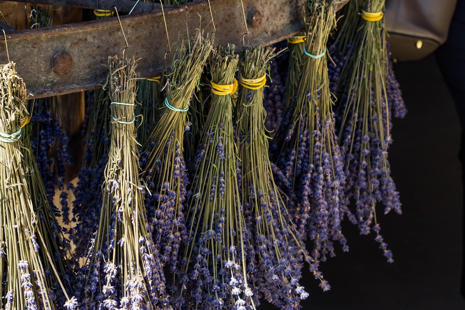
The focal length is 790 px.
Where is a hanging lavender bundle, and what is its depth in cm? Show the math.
Position in the image: (266, 196)
Endpoints: (245, 49), (282, 308)
Apparent size = sqrt((282 - 245)^2 + (308 - 49)^2) = 262 px
True size: about 34.4 cm
Distance from the camera = focal length * true size / apparent size = 790 * 34.4 / 262 = 103.7 cm
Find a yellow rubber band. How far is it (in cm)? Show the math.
Position in the image: (253, 82)
Endpoints: (239, 83), (266, 81)
Apparent size = sqrt((266 - 239)^2 + (83 - 81)^2) = 27 px
True size: about 3.4 cm
Distance from the camera = focal length * true size / apparent size = 790 * 3.4 / 27 = 99.5 cm
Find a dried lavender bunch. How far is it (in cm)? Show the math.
Position in the image: (172, 152)
Endpoints: (174, 301), (196, 31)
Apparent size = sqrt((196 - 174)^2 + (301 - 31)^2) = 271 px
True size: about 32.5 cm
Distance from the camera = focal length * true size / apparent size = 790 * 32.5 / 271 = 94.7 cm
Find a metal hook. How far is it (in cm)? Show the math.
Position in the image: (121, 29)
Endpoints: (114, 5), (124, 56)
Apparent size = sqrt((124 - 114)^2 + (56 - 5)^2) = 52 px
True size: about 5.9 cm
Distance from the camera = focal length * true size / apparent size = 790 * 5.9 / 52 = 89.6 cm
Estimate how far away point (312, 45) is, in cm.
106.7
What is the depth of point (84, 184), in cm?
107.1
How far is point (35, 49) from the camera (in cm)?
85.5
